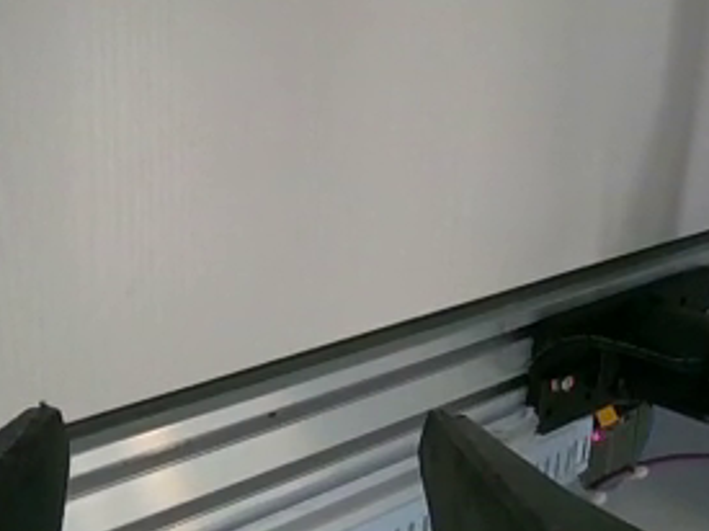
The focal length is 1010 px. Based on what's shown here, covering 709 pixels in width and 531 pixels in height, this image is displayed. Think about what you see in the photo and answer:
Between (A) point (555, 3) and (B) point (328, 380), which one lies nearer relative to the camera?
(B) point (328, 380)

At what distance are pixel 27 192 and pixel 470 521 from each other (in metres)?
0.255

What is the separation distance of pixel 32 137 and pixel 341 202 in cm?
15.4

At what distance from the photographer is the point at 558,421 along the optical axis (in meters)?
0.600

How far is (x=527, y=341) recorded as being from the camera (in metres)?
0.572

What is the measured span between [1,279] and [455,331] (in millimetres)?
254

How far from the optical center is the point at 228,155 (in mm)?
396

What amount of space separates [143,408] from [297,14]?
170 mm

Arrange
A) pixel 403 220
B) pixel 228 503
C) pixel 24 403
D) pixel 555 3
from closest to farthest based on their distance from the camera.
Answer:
pixel 24 403 < pixel 228 503 < pixel 403 220 < pixel 555 3

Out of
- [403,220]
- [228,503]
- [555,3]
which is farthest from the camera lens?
[555,3]

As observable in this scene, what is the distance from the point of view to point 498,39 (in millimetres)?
499

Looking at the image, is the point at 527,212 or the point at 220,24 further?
the point at 527,212

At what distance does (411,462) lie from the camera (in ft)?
1.711

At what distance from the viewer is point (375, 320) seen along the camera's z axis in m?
0.481

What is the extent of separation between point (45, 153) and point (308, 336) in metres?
0.158

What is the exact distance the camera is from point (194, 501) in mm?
422

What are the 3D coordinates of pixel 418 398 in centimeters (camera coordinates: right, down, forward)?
(3.2, 6.7, 51.4)

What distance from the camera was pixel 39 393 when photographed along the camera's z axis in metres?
0.358

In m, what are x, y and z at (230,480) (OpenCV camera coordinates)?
(-0.054, 0.094, 0.434)

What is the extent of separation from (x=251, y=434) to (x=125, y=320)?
0.089 meters

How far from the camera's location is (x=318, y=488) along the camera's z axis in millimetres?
475

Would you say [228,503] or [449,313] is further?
[449,313]

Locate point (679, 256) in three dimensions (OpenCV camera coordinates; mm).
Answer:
(209, -6, 672)
